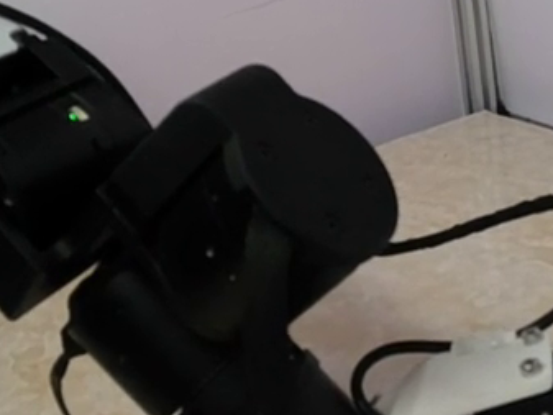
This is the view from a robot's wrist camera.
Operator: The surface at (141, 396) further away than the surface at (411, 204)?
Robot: no
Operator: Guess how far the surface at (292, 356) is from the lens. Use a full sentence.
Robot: Relative to the camera, the surface at (292, 356) sits at a depth of 27.9 centimetres.
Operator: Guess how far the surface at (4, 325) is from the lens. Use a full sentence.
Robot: The z-distance from the camera to the surface at (4, 325) is 68.3 centimetres.
